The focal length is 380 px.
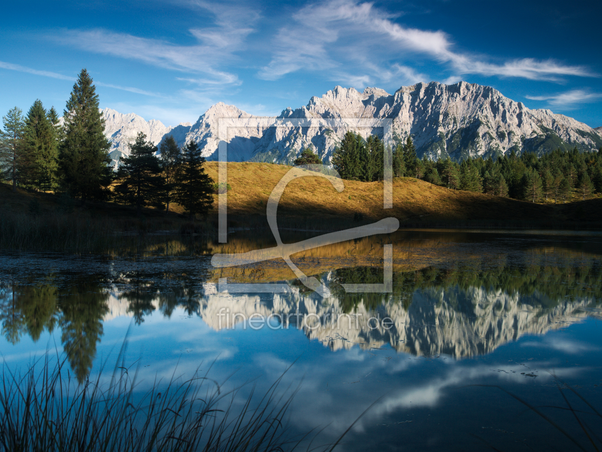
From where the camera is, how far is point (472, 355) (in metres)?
4.62

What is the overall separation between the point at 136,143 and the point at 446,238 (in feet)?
100

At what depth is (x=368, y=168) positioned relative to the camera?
78.3 m

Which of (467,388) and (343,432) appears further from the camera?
(467,388)

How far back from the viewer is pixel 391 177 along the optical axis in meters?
76.2

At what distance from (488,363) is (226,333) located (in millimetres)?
3404

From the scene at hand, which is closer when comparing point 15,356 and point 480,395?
point 480,395

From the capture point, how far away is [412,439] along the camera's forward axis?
2.86 meters

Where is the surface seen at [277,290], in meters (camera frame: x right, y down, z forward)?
(-0.52, 1.43, 8.41)

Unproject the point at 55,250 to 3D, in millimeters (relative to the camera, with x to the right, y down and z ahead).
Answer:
(-9456, 950, 14790)

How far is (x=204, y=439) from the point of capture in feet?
9.06

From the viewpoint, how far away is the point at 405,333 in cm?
543

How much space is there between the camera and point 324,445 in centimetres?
280

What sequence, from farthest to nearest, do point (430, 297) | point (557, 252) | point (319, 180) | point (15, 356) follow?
point (319, 180), point (557, 252), point (430, 297), point (15, 356)

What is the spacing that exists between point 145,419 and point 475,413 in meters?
2.76

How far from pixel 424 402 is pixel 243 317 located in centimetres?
355

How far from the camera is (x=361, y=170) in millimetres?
77738

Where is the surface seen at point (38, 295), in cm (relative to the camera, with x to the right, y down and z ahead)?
(-497, 131, 727)

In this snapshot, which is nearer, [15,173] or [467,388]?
[467,388]

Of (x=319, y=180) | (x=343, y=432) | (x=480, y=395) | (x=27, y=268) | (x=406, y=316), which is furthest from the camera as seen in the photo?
(x=319, y=180)

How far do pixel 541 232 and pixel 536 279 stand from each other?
28139 millimetres

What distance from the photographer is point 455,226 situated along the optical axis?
4921cm

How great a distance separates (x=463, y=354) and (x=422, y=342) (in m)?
0.55
